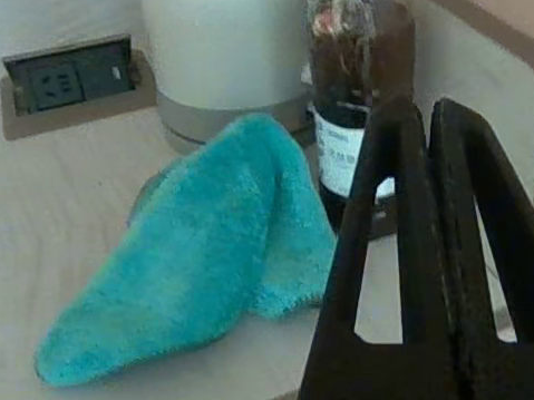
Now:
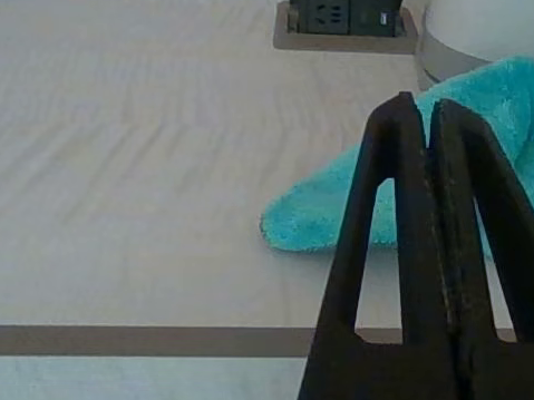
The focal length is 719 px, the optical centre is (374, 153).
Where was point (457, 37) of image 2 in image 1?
[188, 93]
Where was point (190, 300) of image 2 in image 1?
out of view
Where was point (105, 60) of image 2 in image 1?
out of view
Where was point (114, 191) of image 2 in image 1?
out of view
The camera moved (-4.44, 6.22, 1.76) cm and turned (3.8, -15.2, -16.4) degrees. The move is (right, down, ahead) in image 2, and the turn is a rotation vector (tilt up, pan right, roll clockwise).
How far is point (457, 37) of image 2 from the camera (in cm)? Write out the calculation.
Match in image 1: (188, 93)
Lens distortion: small
Corrected for the turn = (188, 93) rotated by (-3.8, 15.2, 16.4) degrees = (397, 120)
Parallax in y = 120 - 37 = 83 px
Pixels from centre = 120 - 153 = -33 px
Depth = (focal length · move down - pixels from centre · move ahead) / parallax = (719 · 6.22 - (-33) · 1.76) / 83 = (4472.18 - (-58.08)) / 83 = 4530.26 / 83 = 54.6 cm
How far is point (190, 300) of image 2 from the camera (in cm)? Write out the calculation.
Match in image 1: out of view, so can't triangulate
Depth by eye ≈ 36.7 cm
